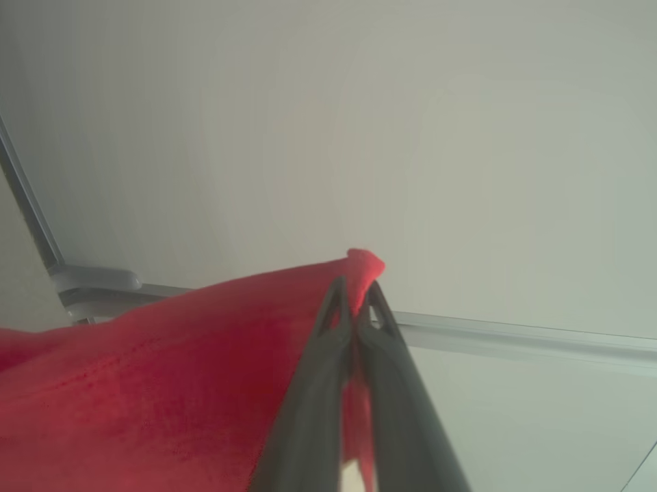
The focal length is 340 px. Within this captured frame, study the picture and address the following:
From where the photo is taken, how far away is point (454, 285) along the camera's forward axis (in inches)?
19.92

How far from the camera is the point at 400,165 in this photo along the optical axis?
0.440 meters

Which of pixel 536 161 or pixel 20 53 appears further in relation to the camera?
pixel 20 53

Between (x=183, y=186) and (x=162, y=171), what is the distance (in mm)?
35

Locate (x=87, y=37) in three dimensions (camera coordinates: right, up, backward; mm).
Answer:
(-308, 268, -454)

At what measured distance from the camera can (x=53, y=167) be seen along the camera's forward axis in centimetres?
56.8

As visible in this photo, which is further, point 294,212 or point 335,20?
point 294,212

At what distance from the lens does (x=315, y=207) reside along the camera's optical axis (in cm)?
49.8

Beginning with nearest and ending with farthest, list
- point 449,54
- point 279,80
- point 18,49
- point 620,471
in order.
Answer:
1. point 449,54
2. point 279,80
3. point 18,49
4. point 620,471

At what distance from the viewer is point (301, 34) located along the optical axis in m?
0.396

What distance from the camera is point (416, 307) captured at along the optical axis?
54.6cm

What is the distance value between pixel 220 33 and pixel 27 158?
40.5 centimetres

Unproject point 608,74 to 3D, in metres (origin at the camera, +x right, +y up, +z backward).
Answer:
(0.302, 0.187, -0.335)

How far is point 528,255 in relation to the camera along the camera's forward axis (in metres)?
0.454

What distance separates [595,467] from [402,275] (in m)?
0.611

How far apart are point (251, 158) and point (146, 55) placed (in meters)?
0.176

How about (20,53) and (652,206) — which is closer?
(652,206)

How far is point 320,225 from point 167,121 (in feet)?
0.830

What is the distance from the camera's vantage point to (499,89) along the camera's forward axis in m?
0.370

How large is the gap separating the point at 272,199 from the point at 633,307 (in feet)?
1.832

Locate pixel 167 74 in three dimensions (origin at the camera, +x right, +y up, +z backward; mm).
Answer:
(-206, 220, -455)

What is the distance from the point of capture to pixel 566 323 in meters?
0.488

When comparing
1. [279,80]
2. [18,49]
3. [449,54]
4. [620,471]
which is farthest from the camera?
[620,471]
